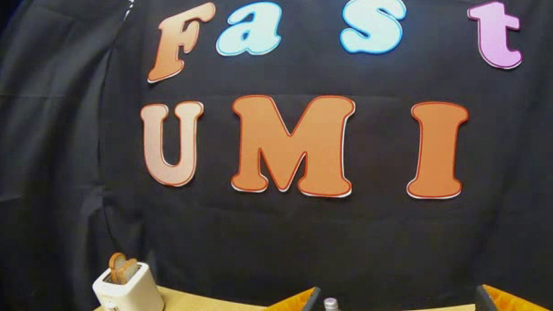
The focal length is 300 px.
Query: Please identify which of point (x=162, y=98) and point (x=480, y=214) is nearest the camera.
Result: Point (x=480, y=214)
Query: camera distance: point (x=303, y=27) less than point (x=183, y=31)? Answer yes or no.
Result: Yes
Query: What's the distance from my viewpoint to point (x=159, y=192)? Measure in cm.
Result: 102.0cm
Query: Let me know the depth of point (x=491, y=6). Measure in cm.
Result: 65.2cm
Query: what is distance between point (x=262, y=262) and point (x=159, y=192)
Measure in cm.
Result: 46.1cm
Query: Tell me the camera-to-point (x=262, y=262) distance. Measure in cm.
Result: 89.2cm
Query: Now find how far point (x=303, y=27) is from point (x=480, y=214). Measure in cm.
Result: 83.5cm
